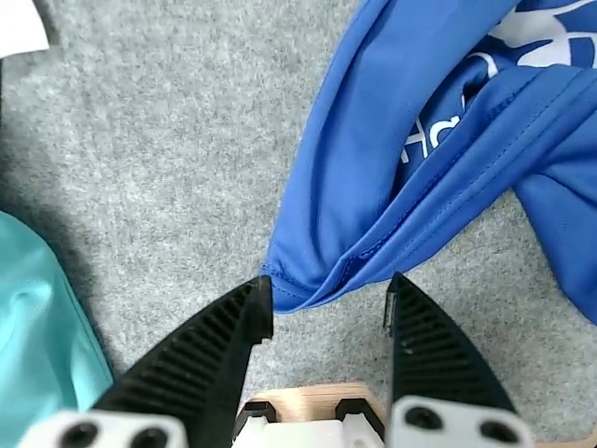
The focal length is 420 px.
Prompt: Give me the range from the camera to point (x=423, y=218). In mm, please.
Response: The depth is 178 mm.

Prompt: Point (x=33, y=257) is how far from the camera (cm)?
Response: Depth: 18.9 cm.

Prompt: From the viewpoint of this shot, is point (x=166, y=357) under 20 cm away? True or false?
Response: true

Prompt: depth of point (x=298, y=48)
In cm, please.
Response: Around 18.3 cm.

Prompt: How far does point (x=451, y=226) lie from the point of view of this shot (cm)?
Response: Roughly 18.3 cm.

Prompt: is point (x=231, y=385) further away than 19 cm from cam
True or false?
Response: false

